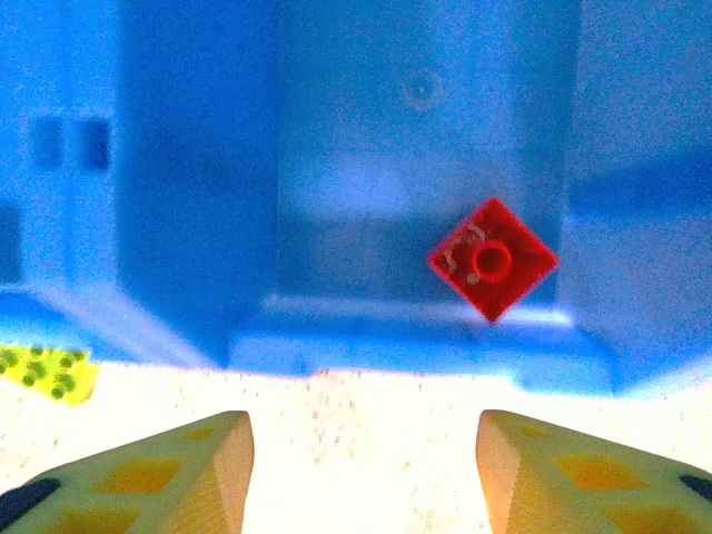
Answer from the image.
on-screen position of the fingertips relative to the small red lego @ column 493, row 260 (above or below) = below
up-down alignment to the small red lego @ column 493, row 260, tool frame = up 0.7 centimetres
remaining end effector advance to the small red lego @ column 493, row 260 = 7.2 centimetres
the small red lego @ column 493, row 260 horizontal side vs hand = right
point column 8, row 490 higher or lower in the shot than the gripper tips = lower
